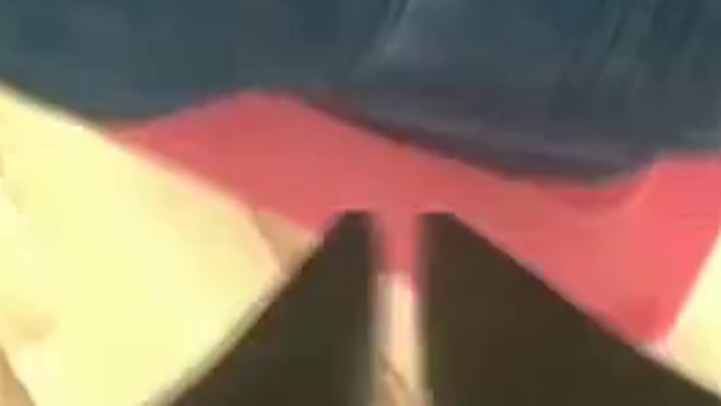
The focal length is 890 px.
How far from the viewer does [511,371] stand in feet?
0.23

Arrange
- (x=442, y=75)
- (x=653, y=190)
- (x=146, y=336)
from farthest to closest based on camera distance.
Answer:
(x=146, y=336) → (x=653, y=190) → (x=442, y=75)

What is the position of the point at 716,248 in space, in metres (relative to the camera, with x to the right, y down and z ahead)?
(0.099, 0.012, 0.254)

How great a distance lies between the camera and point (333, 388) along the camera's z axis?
66 mm

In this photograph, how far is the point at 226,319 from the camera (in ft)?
1.02

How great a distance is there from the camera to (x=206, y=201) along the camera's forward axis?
11.81 inches

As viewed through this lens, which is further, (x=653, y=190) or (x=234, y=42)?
(x=653, y=190)

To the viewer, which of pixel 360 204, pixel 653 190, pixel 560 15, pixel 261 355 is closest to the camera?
pixel 261 355

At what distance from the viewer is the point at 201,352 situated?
320 mm

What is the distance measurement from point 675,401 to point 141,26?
0.437 ft

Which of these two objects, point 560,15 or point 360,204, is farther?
point 360,204

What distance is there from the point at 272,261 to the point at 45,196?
0.09 meters

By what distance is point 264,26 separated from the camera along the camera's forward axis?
0.565ft

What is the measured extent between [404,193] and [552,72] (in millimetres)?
108

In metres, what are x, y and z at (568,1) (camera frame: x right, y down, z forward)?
(0.038, -0.037, 0.161)

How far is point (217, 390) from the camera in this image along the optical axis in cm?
6.5

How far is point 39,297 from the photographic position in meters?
0.34

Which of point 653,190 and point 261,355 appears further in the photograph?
point 653,190

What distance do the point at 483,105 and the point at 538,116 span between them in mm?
12

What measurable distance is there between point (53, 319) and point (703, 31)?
26.4 centimetres

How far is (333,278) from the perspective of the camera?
0.09 metres

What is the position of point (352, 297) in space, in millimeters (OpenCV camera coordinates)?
(-1, 9, 84)

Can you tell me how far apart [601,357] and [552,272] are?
7.75 inches
